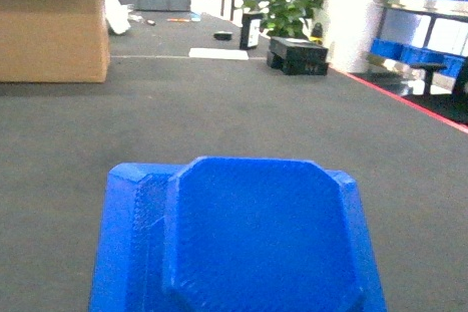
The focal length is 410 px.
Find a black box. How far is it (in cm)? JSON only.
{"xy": [288, 48], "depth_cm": 120.8}
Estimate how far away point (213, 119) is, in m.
0.873
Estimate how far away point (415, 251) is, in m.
0.486
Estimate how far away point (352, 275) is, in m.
0.063
